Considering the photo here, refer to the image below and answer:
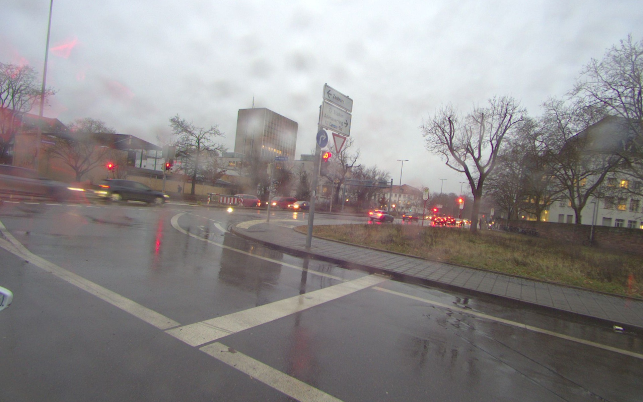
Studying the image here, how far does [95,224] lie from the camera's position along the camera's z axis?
1077cm

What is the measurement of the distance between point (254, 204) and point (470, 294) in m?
26.2

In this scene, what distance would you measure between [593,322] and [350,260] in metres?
5.51

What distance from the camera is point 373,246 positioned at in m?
12.4

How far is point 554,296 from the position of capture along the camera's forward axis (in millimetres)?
7821

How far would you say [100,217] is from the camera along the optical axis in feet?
40.2

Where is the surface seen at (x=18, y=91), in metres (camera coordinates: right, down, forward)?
(-9.24, -3.46, 10.03)

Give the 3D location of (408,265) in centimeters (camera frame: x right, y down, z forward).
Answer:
(254, 159, 984)

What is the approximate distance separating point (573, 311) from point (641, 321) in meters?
1.17

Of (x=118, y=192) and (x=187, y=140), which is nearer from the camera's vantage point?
(x=118, y=192)

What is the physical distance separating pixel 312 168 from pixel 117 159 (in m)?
41.6

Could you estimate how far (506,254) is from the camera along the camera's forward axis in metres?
13.4

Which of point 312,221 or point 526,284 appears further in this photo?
point 312,221

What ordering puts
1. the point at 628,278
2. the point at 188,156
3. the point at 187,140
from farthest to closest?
the point at 187,140 > the point at 188,156 > the point at 628,278

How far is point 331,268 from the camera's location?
28.2 ft

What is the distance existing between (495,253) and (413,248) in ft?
10.8

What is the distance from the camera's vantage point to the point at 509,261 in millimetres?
11654

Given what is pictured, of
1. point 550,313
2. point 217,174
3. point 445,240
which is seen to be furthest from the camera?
point 217,174

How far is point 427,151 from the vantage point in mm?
25944

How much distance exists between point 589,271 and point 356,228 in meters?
9.93

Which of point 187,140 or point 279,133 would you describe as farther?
point 187,140

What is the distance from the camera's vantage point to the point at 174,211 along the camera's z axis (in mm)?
17944

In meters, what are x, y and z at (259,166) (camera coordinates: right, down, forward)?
(-13.30, -8.75, 68.83)
